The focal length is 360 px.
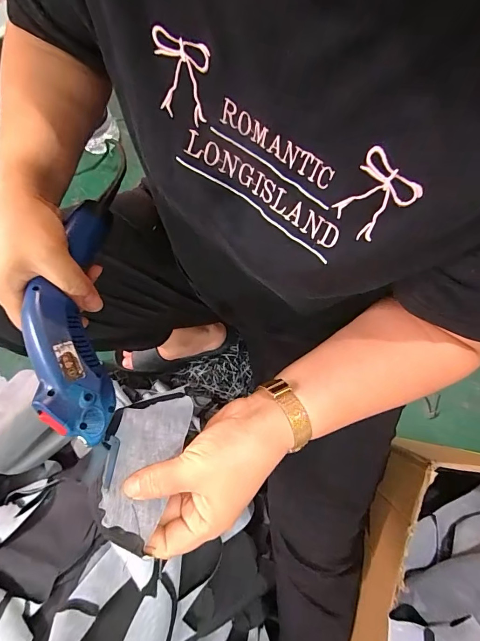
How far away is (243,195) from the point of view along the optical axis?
254mm

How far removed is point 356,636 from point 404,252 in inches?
22.70

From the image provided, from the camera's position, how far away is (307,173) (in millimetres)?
221

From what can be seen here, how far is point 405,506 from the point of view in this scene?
44.7 centimetres

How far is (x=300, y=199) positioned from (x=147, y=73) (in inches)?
4.85

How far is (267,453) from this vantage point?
0.26 meters

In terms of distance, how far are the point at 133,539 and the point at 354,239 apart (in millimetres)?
241

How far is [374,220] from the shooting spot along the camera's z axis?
204 mm

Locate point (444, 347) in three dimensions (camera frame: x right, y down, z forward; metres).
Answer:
(0.159, 0.021, 0.281)

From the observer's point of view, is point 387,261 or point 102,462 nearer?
point 387,261

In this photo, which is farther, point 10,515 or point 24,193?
point 10,515

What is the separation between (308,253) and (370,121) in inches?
3.21

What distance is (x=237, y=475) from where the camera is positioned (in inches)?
9.82

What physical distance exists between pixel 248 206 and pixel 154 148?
7.8 cm

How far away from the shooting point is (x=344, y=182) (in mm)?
206

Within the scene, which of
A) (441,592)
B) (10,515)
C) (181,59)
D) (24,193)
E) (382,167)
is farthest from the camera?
(10,515)

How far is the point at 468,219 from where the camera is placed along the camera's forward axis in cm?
18.0

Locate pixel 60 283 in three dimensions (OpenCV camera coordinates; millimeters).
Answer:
(-141, -29, 285)

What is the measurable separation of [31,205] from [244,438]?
240mm

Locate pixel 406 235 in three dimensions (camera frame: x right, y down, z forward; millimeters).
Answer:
(92, -47, 200)

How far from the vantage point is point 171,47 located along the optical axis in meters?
0.21

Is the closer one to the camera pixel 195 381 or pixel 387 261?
pixel 387 261

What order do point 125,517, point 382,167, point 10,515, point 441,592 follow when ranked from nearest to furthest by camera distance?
point 382,167 → point 125,517 → point 441,592 → point 10,515
